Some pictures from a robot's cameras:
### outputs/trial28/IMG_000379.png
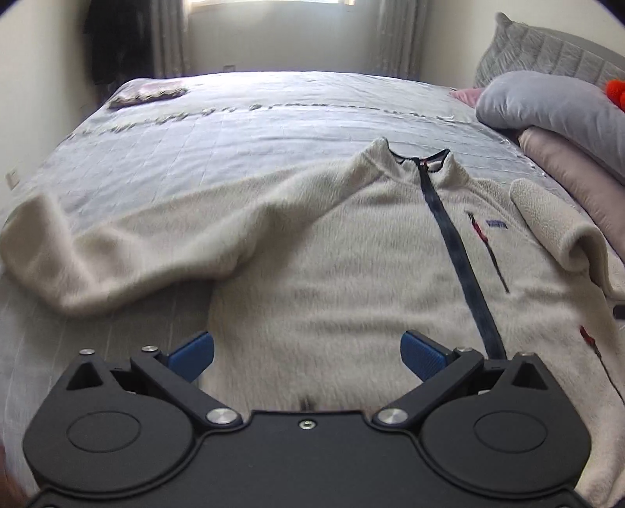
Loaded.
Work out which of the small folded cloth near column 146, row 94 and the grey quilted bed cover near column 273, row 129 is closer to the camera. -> In the comparison between the small folded cloth near column 146, row 94 and the grey quilted bed cover near column 273, row 129, the closer to the camera is the grey quilted bed cover.
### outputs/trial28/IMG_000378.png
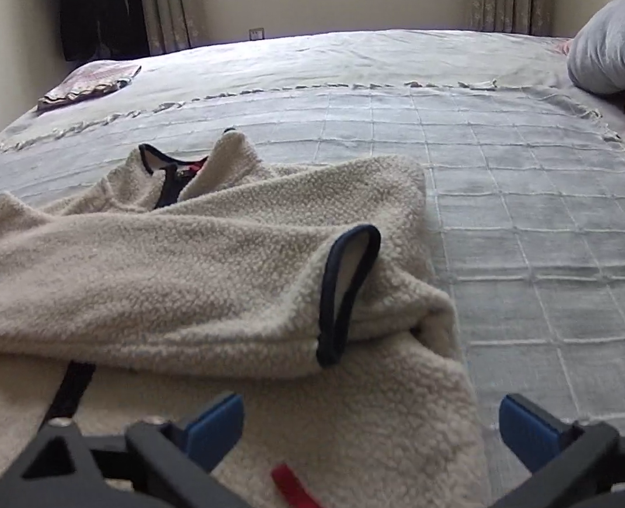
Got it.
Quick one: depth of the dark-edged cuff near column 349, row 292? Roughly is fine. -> In this image, the depth of the dark-edged cuff near column 349, row 292 is roughly 26 centimetres.
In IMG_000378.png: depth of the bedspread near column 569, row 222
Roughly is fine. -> Seen from the camera, the bedspread near column 569, row 222 lies at a depth of 38 centimetres.
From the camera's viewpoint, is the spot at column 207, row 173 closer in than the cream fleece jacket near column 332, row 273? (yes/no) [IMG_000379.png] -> No.
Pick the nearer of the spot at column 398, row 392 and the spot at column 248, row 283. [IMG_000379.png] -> Between the spot at column 398, row 392 and the spot at column 248, row 283, the one closer to the camera is the spot at column 398, row 392.
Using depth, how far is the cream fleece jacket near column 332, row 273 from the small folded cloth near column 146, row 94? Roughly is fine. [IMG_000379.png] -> The segment joining the cream fleece jacket near column 332, row 273 and the small folded cloth near column 146, row 94 has a length of 101 centimetres.
